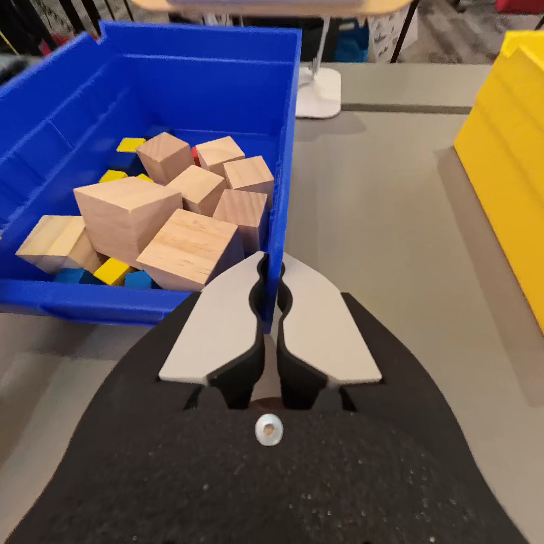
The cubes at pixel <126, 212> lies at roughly 14.9 centimeters from the camera.
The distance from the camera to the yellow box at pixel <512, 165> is 20.5 centimeters.
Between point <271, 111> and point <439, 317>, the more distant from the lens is point <271, 111>.
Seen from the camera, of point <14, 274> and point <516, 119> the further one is point <516, 119>.
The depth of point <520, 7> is 249.4 centimeters.
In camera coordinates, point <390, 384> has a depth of 6.2 centimeters.
